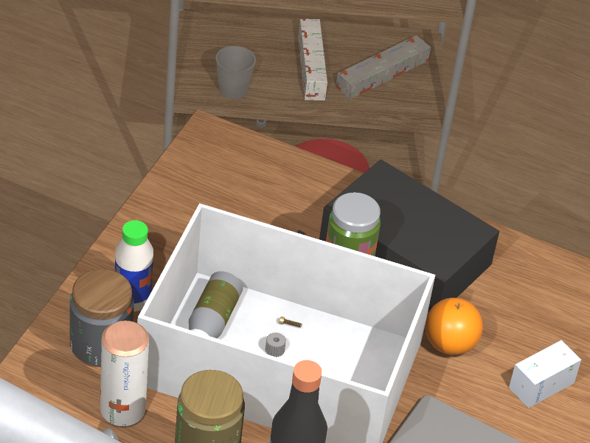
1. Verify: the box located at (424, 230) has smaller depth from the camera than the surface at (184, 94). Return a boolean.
true
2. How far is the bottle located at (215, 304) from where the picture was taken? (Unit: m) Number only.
2.23
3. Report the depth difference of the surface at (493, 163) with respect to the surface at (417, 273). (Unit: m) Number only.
1.60
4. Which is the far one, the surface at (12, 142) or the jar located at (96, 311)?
surface at (12, 142)
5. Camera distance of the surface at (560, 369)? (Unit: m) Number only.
2.21
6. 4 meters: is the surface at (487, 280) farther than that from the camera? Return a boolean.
false
